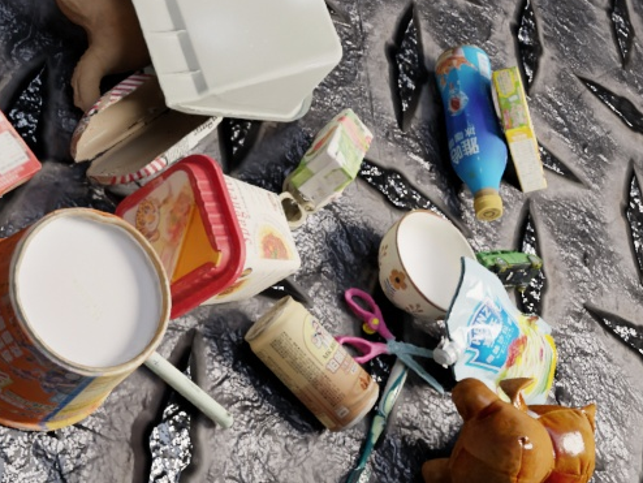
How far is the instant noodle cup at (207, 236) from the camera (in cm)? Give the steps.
Endpoints: (176, 162), (248, 298)
Real size ≈ 12.9 cm
Apparent size = √((248 - 176)² + (298 - 162)²) = 154 px
Focal length ≈ 1190 px
Distance from the camera = focal length · real size / apparent size = 1190 · 12.9 / 154 = 99.7 cm
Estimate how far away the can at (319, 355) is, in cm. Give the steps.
Endpoints: (264, 314), (363, 417)
Real size ≈ 12.4 cm
Apparent size = √((363 - 264)² + (417 - 314)²) = 143 px
Distance from the camera = focal length · real size / apparent size = 1190 · 12.4 / 143 = 103.2 cm
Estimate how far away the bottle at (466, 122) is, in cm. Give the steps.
Endpoints: (457, 46), (492, 221)
Real size ≈ 20.4 cm
Apparent size = √((492 - 457)² + (221 - 46)²) = 178 px
Distance from the camera = focal length · real size / apparent size = 1190 · 20.4 / 178 = 136.4 cm
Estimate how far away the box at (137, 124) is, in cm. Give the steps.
Endpoints: (156, 78), (74, 161)
Real size ≈ 10.2 cm
Apparent size = √((156 - 74)² + (161 - 78)²) = 117 px
Distance from the camera = focal length · real size / apparent size = 1190 · 10.2 / 117 = 103.7 cm
